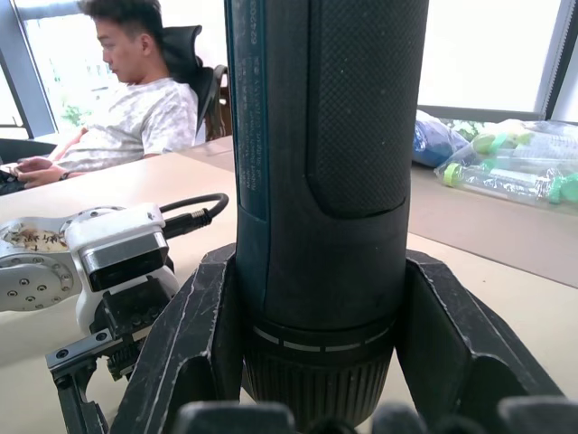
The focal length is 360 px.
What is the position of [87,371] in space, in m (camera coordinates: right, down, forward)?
(-0.107, 0.083, 0.184)

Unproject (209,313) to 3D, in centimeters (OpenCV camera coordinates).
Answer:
(-1.4, 1.8, 6.3)

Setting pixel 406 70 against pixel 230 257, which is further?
pixel 230 257

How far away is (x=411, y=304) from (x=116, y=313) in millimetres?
175

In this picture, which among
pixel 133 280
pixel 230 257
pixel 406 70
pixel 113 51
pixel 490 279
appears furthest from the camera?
pixel 113 51

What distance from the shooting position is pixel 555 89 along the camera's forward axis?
0.768 m

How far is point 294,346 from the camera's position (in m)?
0.073

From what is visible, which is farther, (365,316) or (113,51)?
(113,51)

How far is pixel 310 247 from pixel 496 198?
18.76 inches

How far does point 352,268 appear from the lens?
0.067 metres

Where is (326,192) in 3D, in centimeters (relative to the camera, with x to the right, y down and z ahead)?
(0.6, -0.4, 6.2)

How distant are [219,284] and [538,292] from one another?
31.2 cm

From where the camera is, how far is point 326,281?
67 mm

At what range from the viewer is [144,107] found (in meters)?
1.172

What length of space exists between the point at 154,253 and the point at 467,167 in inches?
18.15

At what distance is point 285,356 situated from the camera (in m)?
0.074

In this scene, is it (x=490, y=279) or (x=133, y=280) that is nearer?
(x=133, y=280)

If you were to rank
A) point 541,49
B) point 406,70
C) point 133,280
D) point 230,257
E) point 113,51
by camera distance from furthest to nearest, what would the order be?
point 113,51, point 541,49, point 133,280, point 230,257, point 406,70

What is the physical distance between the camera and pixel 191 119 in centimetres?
117.9

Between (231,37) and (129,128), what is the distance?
4.022 ft

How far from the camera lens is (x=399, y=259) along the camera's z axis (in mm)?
73

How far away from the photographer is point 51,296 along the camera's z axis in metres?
0.252

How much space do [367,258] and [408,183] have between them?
1.7 cm
